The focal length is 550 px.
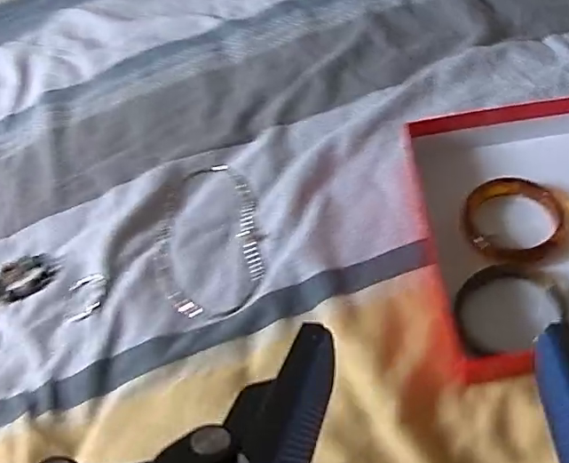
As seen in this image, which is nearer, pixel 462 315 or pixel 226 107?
pixel 462 315

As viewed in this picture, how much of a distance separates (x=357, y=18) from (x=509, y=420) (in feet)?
1.584

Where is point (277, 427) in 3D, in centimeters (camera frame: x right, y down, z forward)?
(-0.3, 3.3, 8.9)

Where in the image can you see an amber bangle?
(523, 218)

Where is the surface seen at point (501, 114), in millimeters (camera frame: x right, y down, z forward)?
(168, -93, 398)

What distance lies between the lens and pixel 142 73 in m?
0.648

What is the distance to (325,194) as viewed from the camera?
43.4 centimetres

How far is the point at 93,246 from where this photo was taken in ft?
1.497

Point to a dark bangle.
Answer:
(505,307)

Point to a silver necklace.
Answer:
(212, 244)

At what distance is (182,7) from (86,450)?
638 mm

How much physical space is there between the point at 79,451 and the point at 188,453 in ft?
1.017

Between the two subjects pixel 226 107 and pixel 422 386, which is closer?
pixel 422 386

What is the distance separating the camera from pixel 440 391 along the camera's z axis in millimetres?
308

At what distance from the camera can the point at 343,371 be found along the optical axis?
329mm

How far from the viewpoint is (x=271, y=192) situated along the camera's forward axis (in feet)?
1.483

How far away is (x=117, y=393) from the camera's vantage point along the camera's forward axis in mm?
360

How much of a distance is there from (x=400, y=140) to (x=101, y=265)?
27.4 centimetres

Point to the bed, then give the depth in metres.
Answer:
(177,58), 0.652 metres

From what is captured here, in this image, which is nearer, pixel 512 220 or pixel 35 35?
pixel 512 220

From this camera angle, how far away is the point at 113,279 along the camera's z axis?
1.401 feet

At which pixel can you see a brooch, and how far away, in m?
[17,282], 0.453 m
